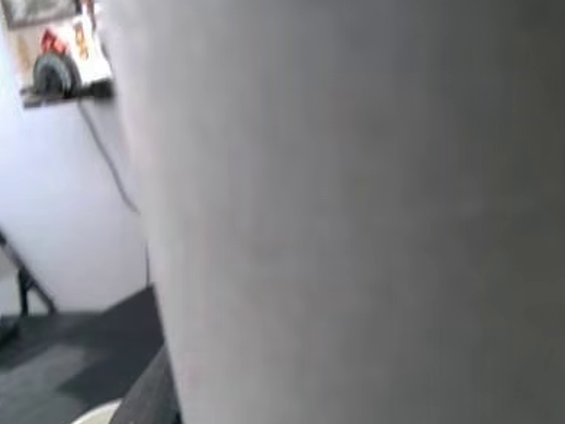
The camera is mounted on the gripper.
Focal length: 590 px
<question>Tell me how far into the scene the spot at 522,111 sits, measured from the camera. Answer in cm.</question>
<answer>approximately 4.5 centimetres</answer>
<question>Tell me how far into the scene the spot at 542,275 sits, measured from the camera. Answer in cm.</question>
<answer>approximately 4.8 centimetres</answer>
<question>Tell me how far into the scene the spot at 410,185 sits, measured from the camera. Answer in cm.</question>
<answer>approximately 4.8 centimetres</answer>
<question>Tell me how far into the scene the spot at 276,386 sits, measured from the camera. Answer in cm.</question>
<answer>approximately 5.5 centimetres</answer>
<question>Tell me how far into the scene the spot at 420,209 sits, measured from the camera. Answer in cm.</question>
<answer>approximately 4.8 centimetres</answer>
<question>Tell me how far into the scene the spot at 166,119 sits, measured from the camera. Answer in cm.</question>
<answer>approximately 5.3 centimetres</answer>
